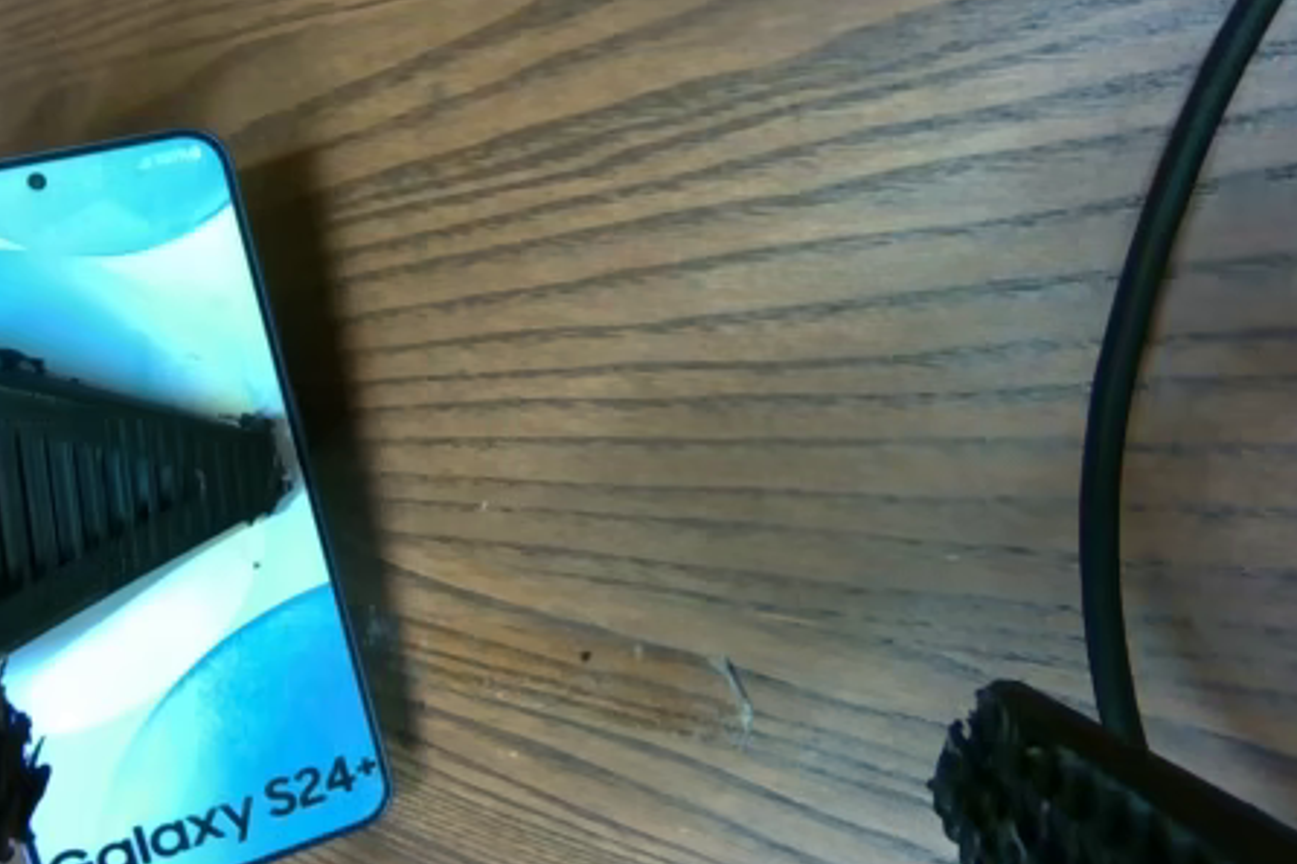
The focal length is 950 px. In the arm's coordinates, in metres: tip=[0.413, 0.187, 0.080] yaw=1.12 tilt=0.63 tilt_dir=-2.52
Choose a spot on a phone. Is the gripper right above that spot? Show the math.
Phone: pixel (71, 254)
Spot straight below the gripper: (783, 516)
Offset right in the image ≈ -0.133 m
Offset up in the image ≈ 0.046 m
Image right, in the arm's axes = (cos(yaw), sin(yaw)) = (cos(1.12), sin(1.12)) = (0.436, 0.900)
Image up, in the arm's axes = (-sin(yaw), cos(yaw)) = (-0.900, 0.436)
Move = offset right × image right + offset up × image up = -0.133 × (0.436, 0.900) + 0.046 × (-0.900, 0.436) = (-0.099, -0.100) m
Target = tip + move = (0.413, 0.187) + (-0.099, -0.100) = (0.314, 0.087) m
Length of the move = √((-0.099)² + (-0.100)²) = 0.141 m
Lined up (within 0.02 m)? 0.141 ≥ 0.02, so no
